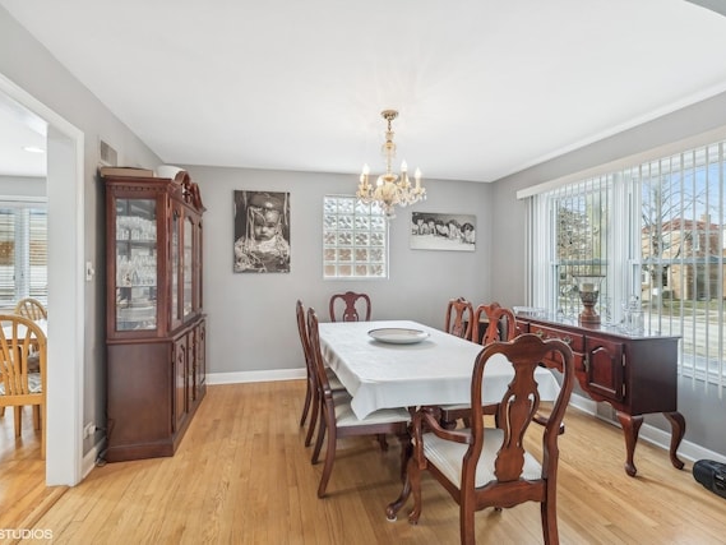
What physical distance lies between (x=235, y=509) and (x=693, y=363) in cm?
300

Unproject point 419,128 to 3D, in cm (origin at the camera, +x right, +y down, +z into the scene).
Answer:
(45, -117, 320)

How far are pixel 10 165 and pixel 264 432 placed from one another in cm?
415

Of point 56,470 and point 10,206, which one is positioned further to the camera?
point 10,206

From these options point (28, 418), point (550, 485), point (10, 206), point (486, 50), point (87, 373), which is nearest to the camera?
point (550, 485)

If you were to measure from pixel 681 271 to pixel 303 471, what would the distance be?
285cm

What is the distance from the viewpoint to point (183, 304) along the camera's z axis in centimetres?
322

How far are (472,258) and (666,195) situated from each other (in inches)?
96.2

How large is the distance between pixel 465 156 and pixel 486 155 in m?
0.21

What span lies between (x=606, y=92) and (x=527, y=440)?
8.09 ft

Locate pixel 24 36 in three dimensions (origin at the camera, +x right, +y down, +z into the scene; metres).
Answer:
(-1.61, -1.12, 1.84)

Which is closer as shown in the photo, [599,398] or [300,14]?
[300,14]

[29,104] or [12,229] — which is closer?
[29,104]

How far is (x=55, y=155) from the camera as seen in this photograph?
88.4 inches

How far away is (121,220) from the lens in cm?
267

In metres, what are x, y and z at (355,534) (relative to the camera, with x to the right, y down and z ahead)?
(-0.04, 1.27, 1.90)

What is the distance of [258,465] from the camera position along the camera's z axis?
2.58m

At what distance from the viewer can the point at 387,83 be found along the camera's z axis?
7.89 feet

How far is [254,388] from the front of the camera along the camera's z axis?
424cm

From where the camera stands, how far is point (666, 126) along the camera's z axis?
9.35 feet

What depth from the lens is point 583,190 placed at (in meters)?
3.54

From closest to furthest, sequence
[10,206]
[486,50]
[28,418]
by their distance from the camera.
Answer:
[486,50] → [28,418] → [10,206]

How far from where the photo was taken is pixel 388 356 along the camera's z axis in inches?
94.1
